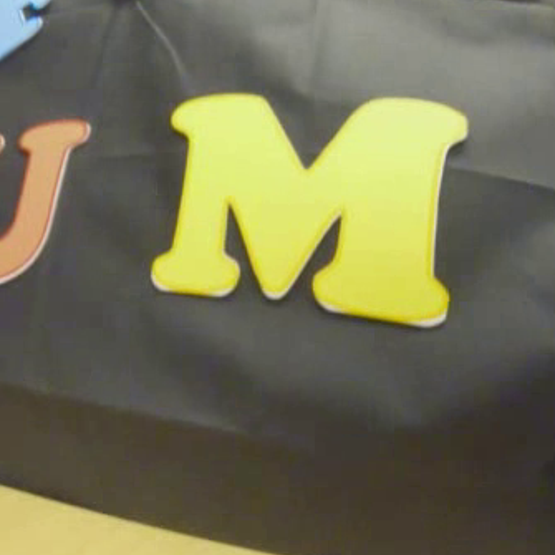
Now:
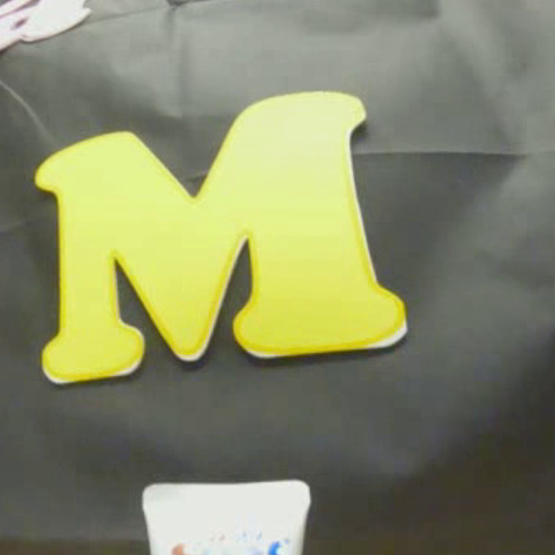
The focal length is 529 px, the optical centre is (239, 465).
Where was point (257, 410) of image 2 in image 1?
[316, 349]
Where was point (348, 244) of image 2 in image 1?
[420, 239]
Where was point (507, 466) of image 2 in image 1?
[490, 440]
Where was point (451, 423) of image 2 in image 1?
[457, 397]
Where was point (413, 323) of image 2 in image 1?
[452, 314]
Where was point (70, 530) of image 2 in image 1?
[146, 408]
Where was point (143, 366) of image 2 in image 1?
[234, 293]
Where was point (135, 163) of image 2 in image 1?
[262, 126]
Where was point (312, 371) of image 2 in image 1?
[365, 330]
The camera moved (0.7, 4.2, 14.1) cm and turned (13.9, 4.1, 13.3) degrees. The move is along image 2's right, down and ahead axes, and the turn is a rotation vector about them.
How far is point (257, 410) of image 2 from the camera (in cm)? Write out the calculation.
Same point in image 1: (316, 349)
Lens distortion: too large to triangulate
Depth ≈ 47.2 cm
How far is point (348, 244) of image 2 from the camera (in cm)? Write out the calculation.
Same point in image 1: (420, 239)
Lens distortion: too large to triangulate
Depth ≈ 42.8 cm
